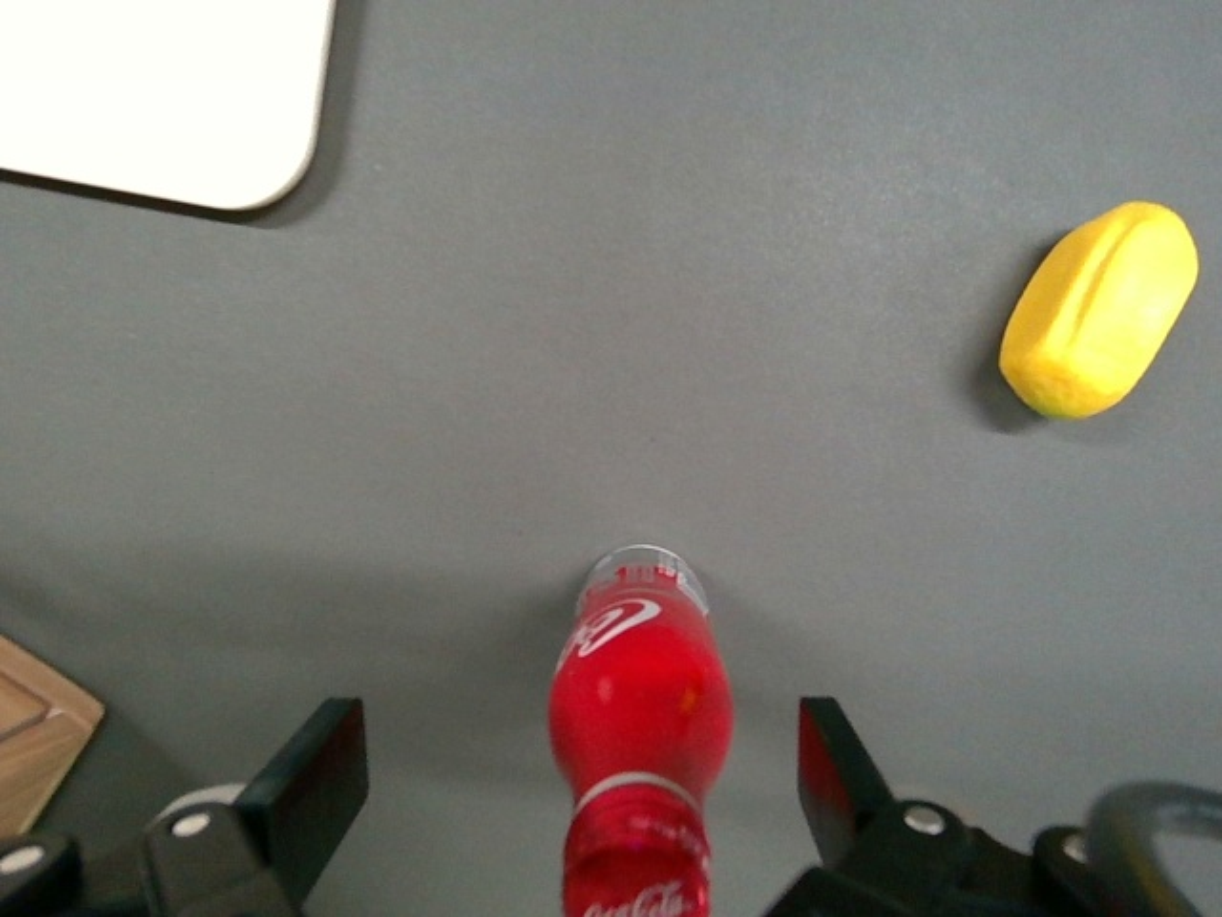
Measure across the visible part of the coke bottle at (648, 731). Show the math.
Actual span ≈ 4.7 cm
Edge pixels: (548, 731), (732, 731)
Span in the image = 732 − 548 = 184 px
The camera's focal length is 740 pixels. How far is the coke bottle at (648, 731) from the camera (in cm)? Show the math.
Depth = focal length × actual span / span in the image = 740 × 4.7 / 184 = 18.9 cm
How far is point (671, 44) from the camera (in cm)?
28.7
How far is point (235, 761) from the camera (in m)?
0.319
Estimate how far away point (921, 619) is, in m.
0.306
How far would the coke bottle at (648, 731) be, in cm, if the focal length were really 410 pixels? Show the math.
Depth = focal length × actual span / span in the image = 410 × 4.7 / 184 = 10.5 cm
